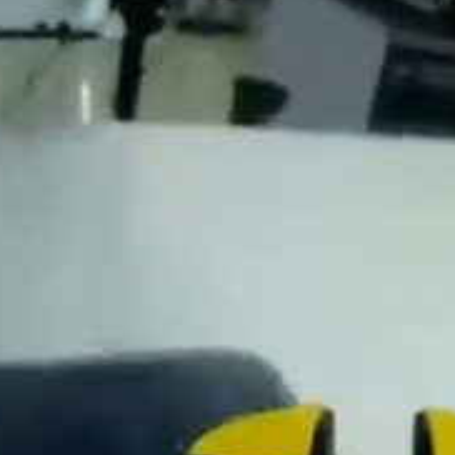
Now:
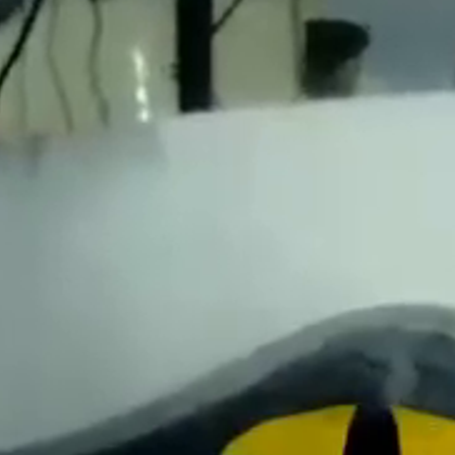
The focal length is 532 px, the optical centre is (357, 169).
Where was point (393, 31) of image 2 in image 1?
[309, 95]
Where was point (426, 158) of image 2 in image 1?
[239, 162]
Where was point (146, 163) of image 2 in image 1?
[89, 143]
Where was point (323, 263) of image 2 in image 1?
[164, 194]
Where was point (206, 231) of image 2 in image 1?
[113, 174]
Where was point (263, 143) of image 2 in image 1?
[152, 143]
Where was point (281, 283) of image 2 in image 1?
[142, 198]
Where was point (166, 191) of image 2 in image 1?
[97, 156]
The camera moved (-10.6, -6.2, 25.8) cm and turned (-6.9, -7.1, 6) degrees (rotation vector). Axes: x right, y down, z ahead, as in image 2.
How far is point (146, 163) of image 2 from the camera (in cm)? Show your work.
In image 1: (89, 143)
Lens distortion: too large to triangulate
Depth by eye ~ 28.5 cm
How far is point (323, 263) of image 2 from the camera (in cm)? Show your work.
In image 1: (164, 194)
Lens distortion: too large to triangulate
Depth by eye ~ 23.9 cm
